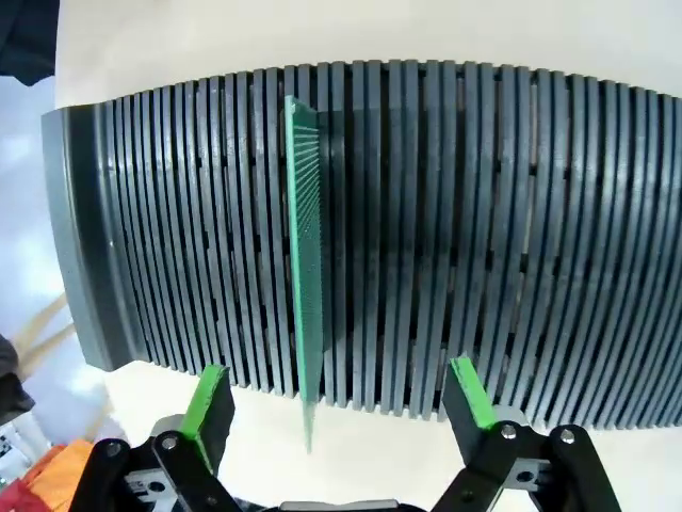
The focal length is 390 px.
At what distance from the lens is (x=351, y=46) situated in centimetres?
17.0

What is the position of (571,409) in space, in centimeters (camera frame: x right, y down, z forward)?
(12.6, 8.0, 17.3)

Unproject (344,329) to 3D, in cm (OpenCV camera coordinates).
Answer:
(0.2, 3.4, 19.4)

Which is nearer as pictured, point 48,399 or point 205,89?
point 205,89

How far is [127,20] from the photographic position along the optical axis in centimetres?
19.3

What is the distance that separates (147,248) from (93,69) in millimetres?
142

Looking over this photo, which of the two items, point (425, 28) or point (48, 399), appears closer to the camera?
point (425, 28)

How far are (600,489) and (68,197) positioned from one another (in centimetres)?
27.5

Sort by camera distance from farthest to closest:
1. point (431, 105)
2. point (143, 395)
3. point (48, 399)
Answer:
point (48, 399), point (143, 395), point (431, 105)

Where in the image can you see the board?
(307, 268)

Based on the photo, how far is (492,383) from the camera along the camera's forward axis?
0.592 feet

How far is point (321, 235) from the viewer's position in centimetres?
17.9

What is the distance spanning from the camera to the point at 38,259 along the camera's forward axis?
5.920ft

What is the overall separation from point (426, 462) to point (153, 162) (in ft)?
0.810

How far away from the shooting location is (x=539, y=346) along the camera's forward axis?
0.173 metres

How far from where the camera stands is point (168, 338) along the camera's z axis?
0.751 ft

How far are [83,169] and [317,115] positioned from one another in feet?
0.490

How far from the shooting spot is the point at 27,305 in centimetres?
197.6
